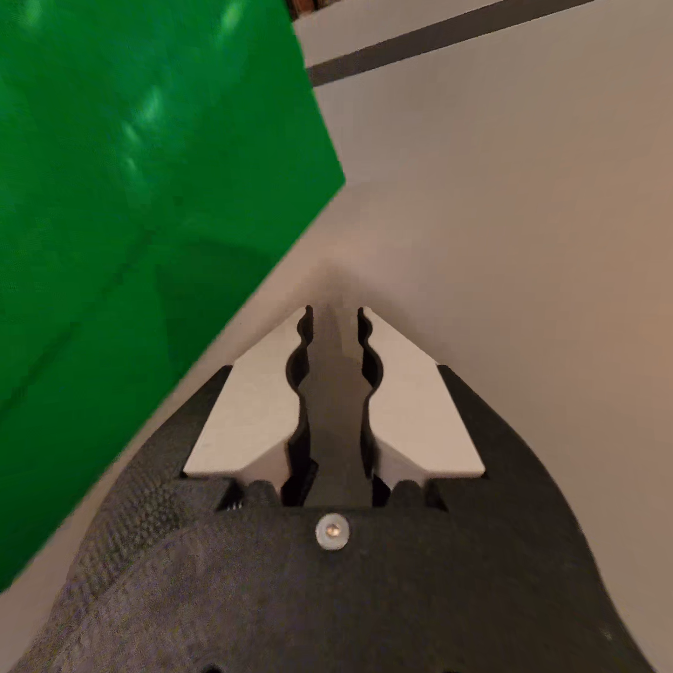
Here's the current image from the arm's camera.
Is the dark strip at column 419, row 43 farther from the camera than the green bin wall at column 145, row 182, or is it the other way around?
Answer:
Farther: the dark strip
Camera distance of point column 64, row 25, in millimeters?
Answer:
Roughly 66 mm.
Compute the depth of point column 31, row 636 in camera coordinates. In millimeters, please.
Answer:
The camera is 195 mm from point column 31, row 636.
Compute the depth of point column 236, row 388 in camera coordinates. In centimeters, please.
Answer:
I'd estimate 8.4 cm.
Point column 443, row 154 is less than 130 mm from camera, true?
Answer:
nope
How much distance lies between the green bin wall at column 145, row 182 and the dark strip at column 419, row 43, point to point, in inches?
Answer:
approx 14.2 in
